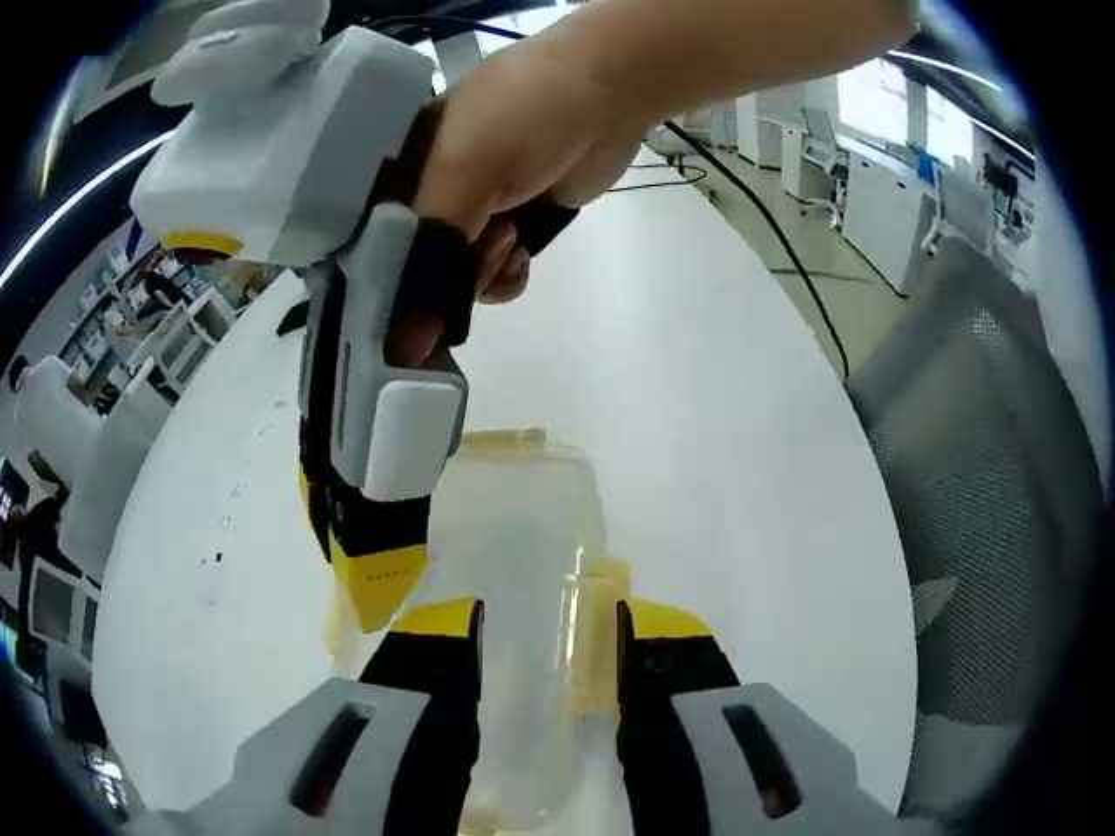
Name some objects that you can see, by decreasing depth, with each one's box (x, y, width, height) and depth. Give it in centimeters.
- white cabinet: [780, 127, 53, 73]; 219.0 cm
- clear plastic container: [333, 430, 296, 404]; 22.9 cm

